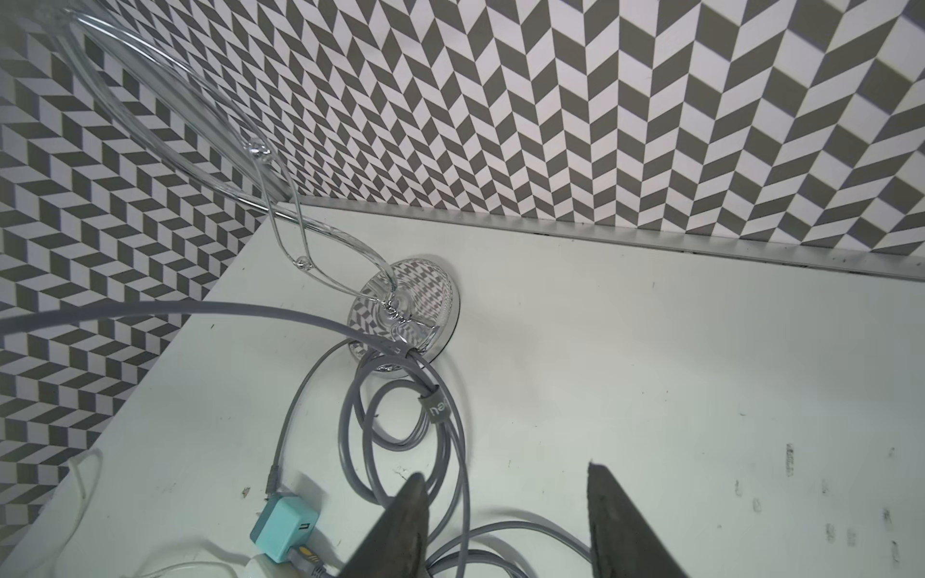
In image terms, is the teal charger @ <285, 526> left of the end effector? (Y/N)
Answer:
Y
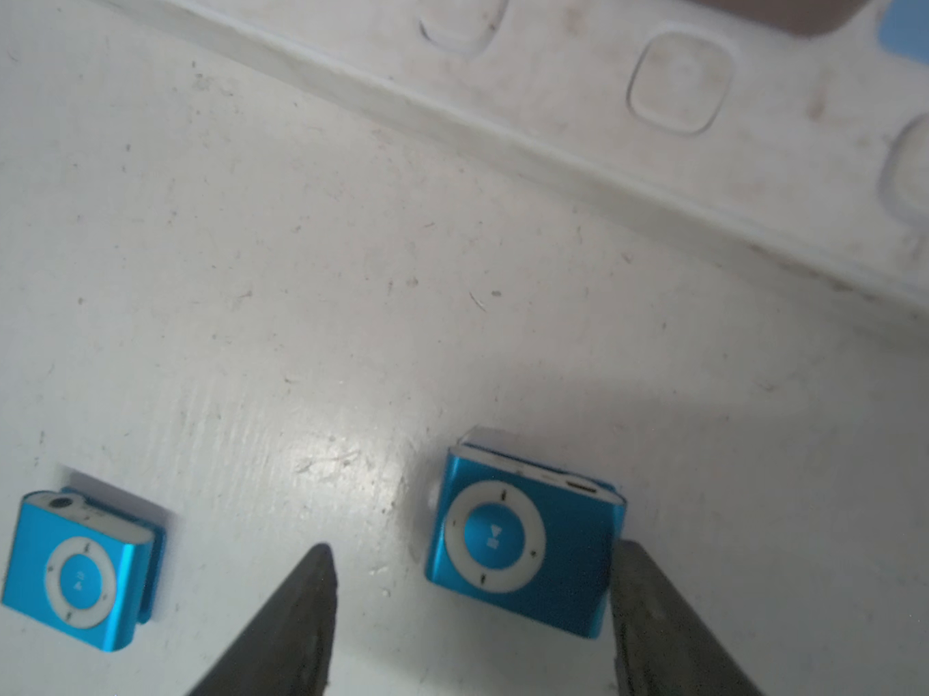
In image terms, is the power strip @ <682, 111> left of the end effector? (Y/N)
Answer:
N
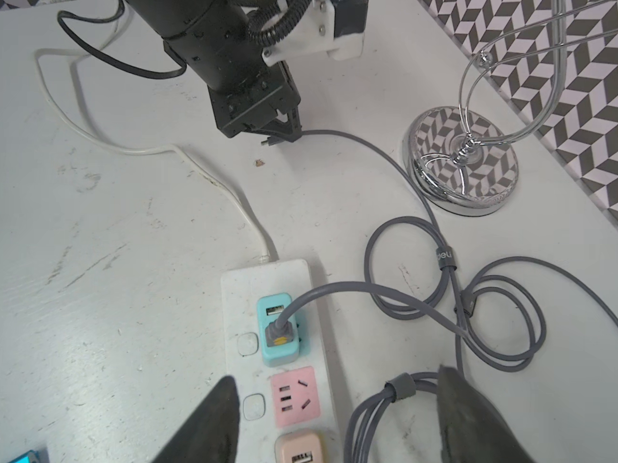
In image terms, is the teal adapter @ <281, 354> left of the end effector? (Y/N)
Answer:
Y
